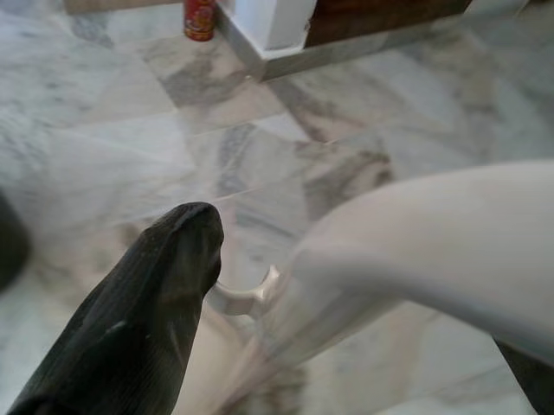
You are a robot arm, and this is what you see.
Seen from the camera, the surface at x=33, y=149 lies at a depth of 85.7 centimetres.
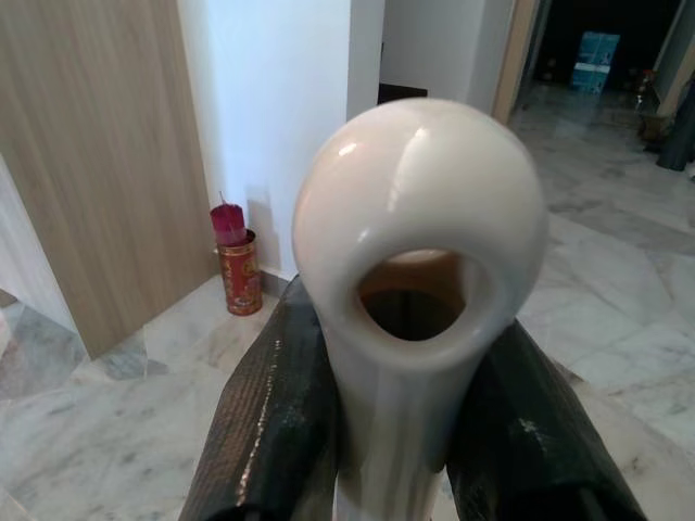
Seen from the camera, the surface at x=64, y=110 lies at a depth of 86.2 centimetres.
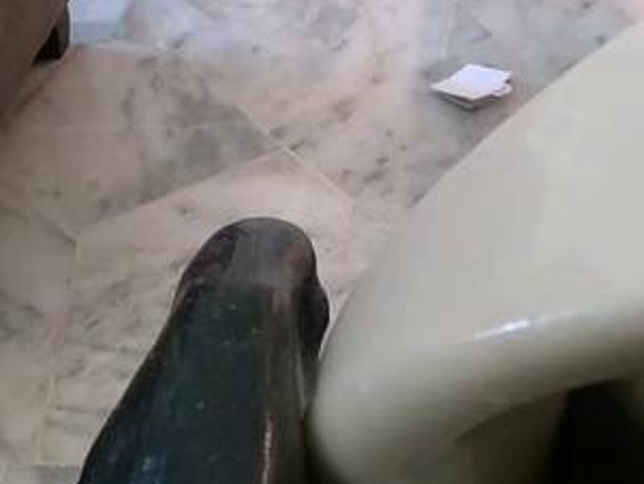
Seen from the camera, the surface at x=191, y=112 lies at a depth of 128.0 centimetres.
